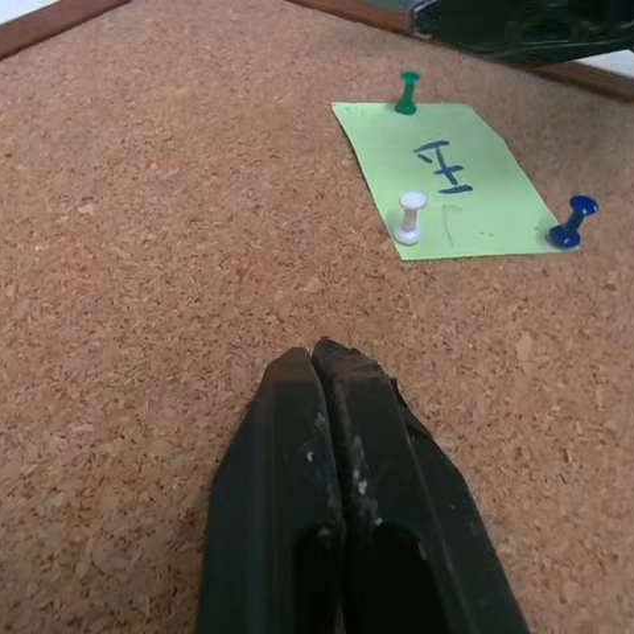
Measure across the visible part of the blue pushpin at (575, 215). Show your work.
Actual size ≈ 1.5 cm
Endpoints: (558, 247), (586, 196)
Size in pixels = √((586 − 558)² + (247 − 196)²) = 58 px
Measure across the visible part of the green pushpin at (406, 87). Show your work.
Actual size ≈ 1.4 cm
Endpoints: (404, 113), (409, 70)
Size in pixels = √((409 − 404)² + (113 − 70)²) = 43 px
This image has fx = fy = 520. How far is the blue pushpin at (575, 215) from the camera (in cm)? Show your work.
Distance from the camera = focal length × actual size / size in pixels = 520 × 1.5 / 58 = 13.4 cm
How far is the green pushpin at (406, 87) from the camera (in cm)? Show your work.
Distance from the camera = focal length × actual size / size in pixels = 520 × 1.4 / 43 = 16.9 cm
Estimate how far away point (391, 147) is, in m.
0.163
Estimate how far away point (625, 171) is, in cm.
16.6
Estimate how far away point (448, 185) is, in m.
0.153
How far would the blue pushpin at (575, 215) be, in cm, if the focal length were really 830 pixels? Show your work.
Distance from the camera = focal length × actual size / size in pixels = 830 × 1.5 / 58 = 21.5 cm
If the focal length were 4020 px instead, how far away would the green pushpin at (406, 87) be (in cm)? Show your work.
Distance from the camera = focal length × actual size / size in pixels = 4020 × 1.4 / 43 = 130.9 cm
